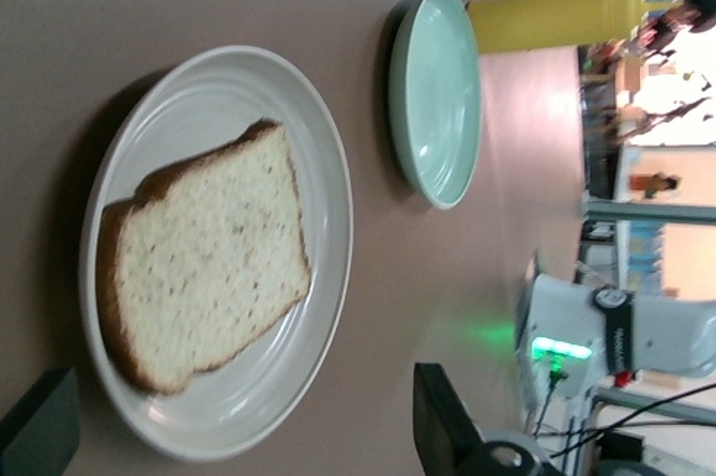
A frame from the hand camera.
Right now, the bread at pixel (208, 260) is 112 mm from the gripper tips.
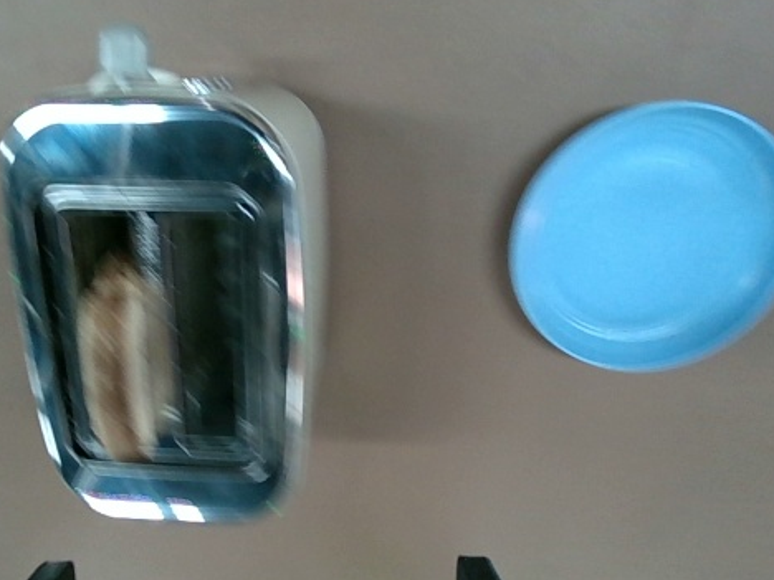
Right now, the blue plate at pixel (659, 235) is 425 mm from the gripper tips.
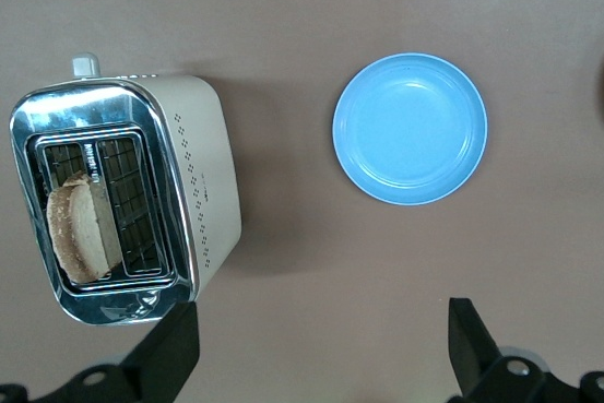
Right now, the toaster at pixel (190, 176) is 311 mm from the gripper tips.
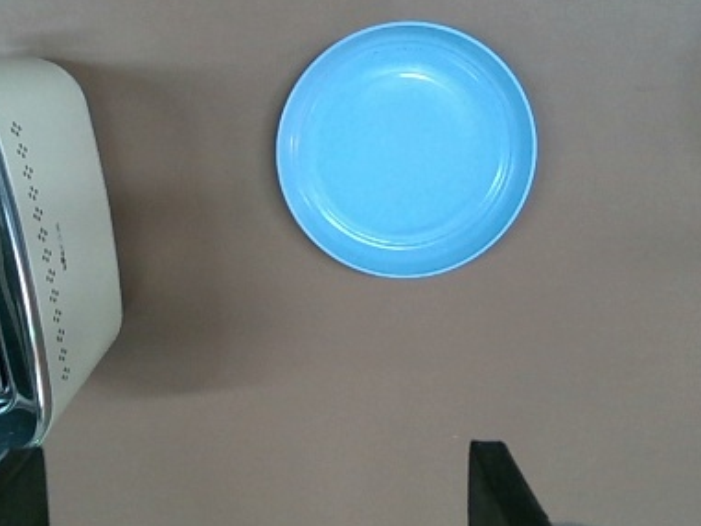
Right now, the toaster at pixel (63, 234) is 340 mm from the gripper tips.
